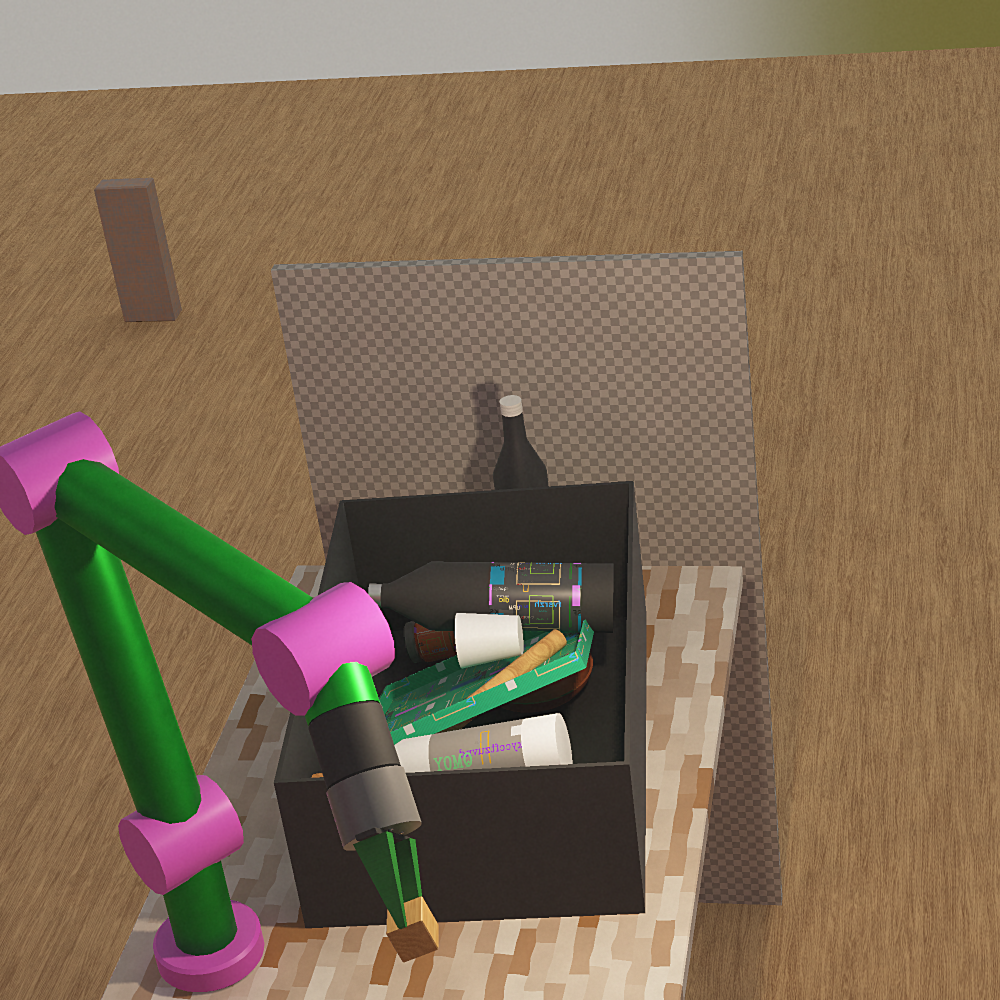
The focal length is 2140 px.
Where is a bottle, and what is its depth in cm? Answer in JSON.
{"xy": [505, 594], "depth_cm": 267.6}
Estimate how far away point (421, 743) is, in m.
2.452
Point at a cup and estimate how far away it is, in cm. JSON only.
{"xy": [487, 638], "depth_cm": 261.7}
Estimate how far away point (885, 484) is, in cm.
467.6
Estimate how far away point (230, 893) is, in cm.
258.0
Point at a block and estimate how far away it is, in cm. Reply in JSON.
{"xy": [415, 931], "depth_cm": 198.4}
